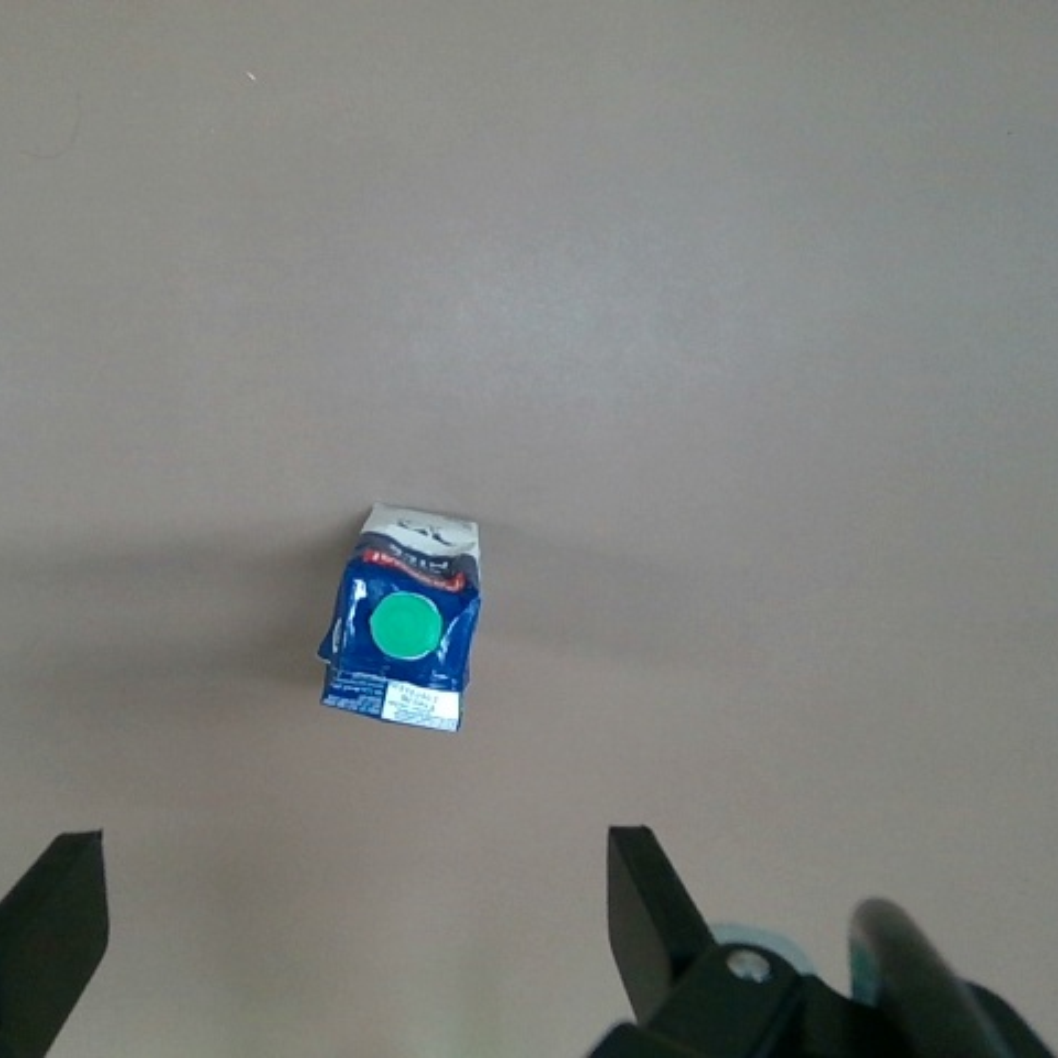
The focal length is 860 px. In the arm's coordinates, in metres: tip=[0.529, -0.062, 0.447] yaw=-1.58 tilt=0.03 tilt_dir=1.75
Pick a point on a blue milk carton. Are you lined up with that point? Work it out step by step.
Blue milk carton: at (395, 649)
Where the gripper would land: (402, 591)
Gap right in the image ~ -0.004 m
Gap up in the image ~ -0.027 m
Image right, in the arm's axes = (cos(yaw), sin(yaw)) = (cos(-1.58), sin(-1.58)) = (-0.009, -1.000)
Image up, in the arm's axes = (-sin(yaw), cos(yaw)) = (1.000, -0.009)
Move = gap right * image right + gap up * image up = -0.004 * (-0.009, -1.000) + (-0.027) * (1.000, -0.009) = (-0.027, 0.004) m
Target = tip + move = (0.529, -0.062) + (-0.027, 0.004) = (0.502, -0.058) m
Distance to move = sqrt((-0.027)**2 + 0.004**2) = 0.027 m
Lined up (within 0.02 m)? 0.027 >= 0.02, so no
